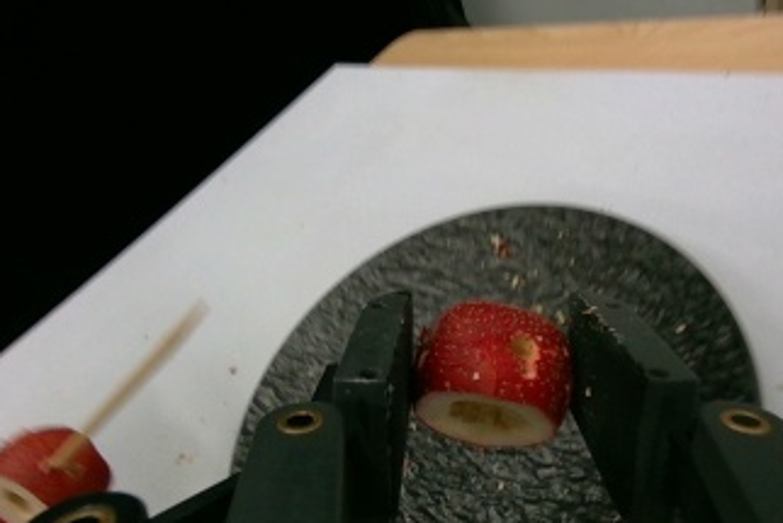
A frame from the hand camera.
width of the strawberry slice seen at column 494, row 356 (inches)?
Answer:
1.0 inches
Estimate the distance between the camera and the thin wooden skewer seen at column 190, row 319.
A) 14.2 inches
B) 9.1 inches
Answer:
A) 14.2 inches
At what distance from the camera does the strawberry slice seen at column 494, row 356 appear?
A) 1.6 inches
B) 7.2 inches
C) 15.2 inches
D) 3.4 inches
Answer:
D) 3.4 inches
